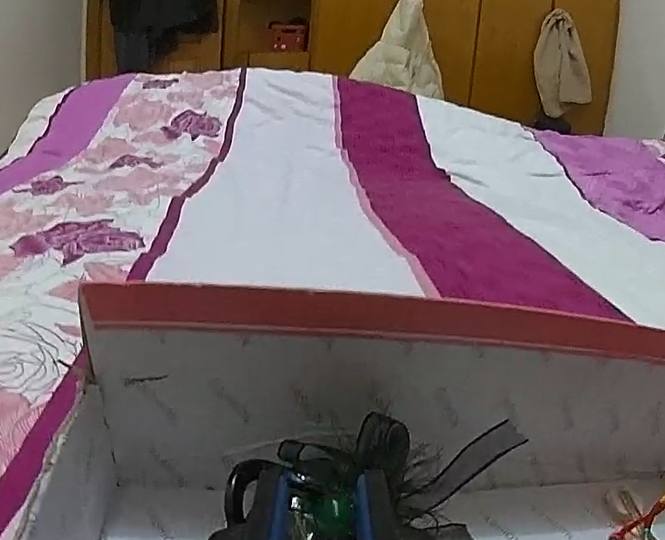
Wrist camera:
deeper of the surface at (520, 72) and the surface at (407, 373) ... surface at (520, 72)
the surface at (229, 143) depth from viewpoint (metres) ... 0.84
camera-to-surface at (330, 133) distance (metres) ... 0.95
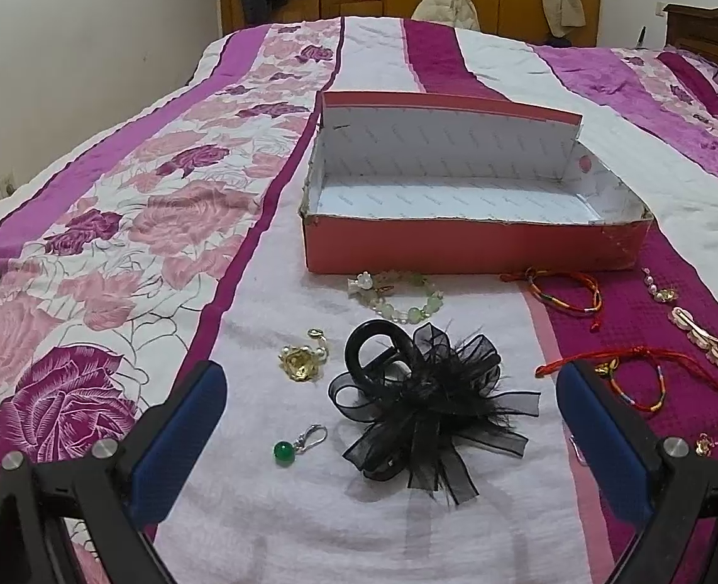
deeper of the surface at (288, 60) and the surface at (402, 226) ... surface at (288, 60)
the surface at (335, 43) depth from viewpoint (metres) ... 1.00
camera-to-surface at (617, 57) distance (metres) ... 1.02
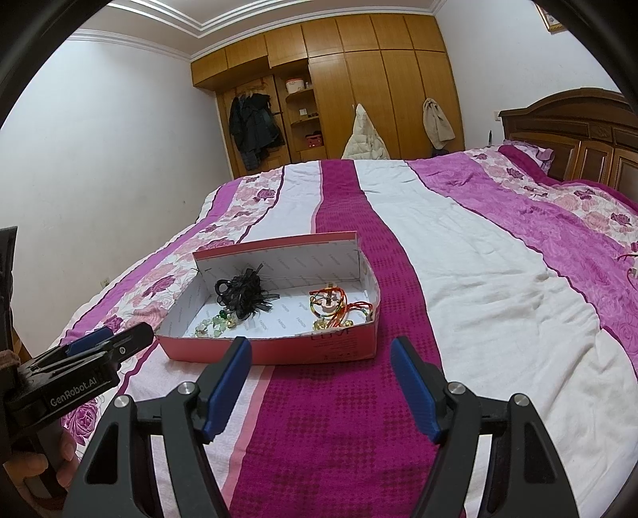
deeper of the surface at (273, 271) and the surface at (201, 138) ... surface at (201, 138)
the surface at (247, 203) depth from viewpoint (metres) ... 1.08
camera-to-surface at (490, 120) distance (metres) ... 1.44
